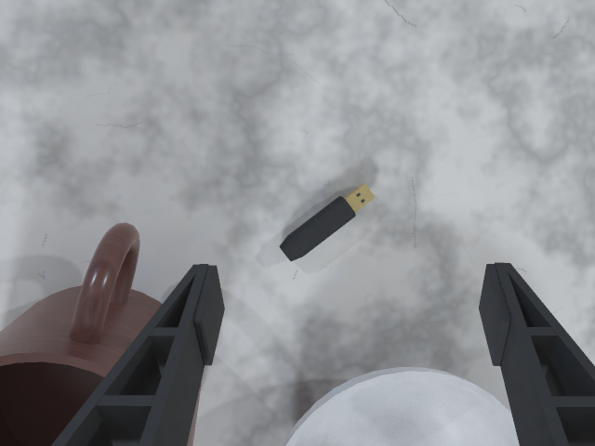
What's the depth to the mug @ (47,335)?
8 in
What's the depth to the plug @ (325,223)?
11 in
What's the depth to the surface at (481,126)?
11 in
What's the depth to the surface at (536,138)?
11 in
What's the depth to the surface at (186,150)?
11 in
